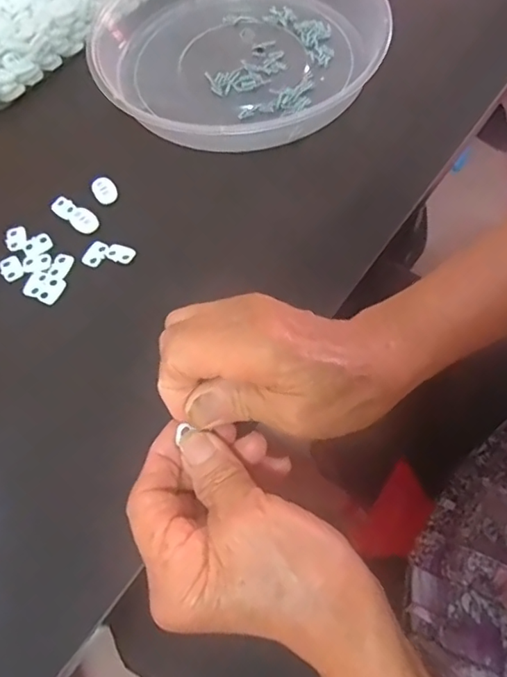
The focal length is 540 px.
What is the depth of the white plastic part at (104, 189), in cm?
38.7
